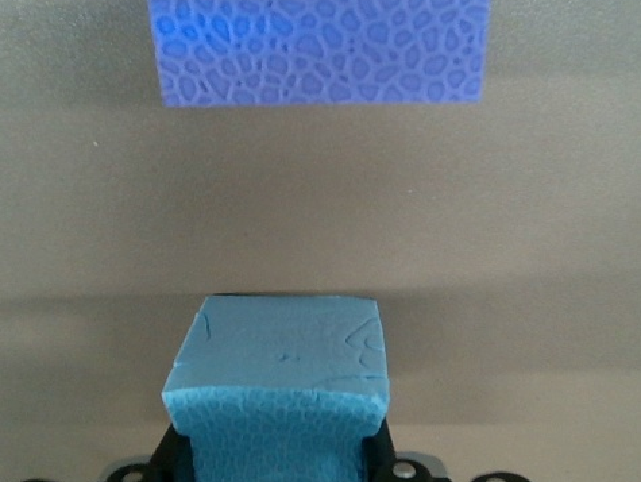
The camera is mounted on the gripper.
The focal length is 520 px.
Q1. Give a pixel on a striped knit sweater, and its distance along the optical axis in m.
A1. This photo doesn't show any striped knit sweater.

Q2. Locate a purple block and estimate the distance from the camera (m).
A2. x=319, y=3, 0.092 meters

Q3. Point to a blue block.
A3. x=281, y=415

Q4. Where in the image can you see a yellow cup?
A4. This photo doesn't show any yellow cup.

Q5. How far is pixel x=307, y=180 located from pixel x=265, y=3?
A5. 0.076 meters

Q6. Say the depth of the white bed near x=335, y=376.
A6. There isn't a white bed in this view.

